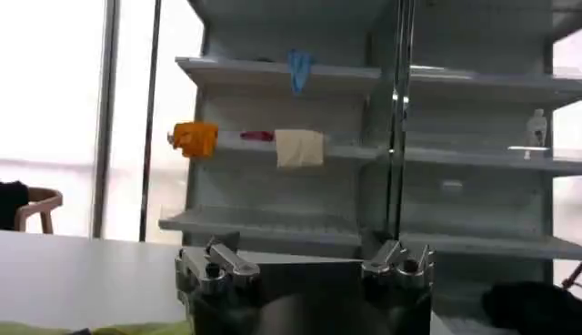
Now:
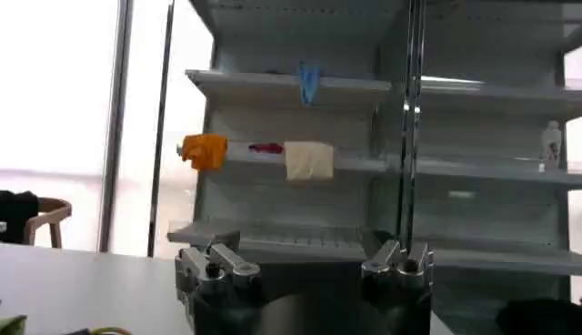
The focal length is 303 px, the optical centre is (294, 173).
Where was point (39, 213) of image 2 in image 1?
[29, 202]
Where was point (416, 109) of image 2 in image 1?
[405, 99]
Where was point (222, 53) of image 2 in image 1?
[212, 40]
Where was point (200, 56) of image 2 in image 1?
[189, 42]
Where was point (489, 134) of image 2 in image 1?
[478, 122]
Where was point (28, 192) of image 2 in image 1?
[18, 182]
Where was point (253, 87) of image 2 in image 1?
[243, 75]
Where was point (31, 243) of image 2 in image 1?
[22, 230]
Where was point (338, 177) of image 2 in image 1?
[329, 164]
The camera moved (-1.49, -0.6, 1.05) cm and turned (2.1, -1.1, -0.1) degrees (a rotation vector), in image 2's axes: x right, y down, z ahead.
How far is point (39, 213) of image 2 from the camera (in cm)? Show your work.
Same point in image 1: (29, 202)
Lens distortion: small
With the camera's turn undone = (29, 202) rotated by (-2.1, 1.1, 0.1) degrees = (38, 212)
Parallax in x = 38 - 39 = -1 px, too small to triangulate
Depth by eye ~ 179.1 cm
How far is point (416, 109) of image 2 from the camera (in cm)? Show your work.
Same point in image 1: (405, 99)
Lens distortion: small
With the camera's turn undone = (405, 99) rotated by (-2.1, 1.1, 0.1) degrees = (411, 110)
Parallax in x = 411 - 416 = -5 px, too small to triangulate
Depth by eye ~ 110.4 cm
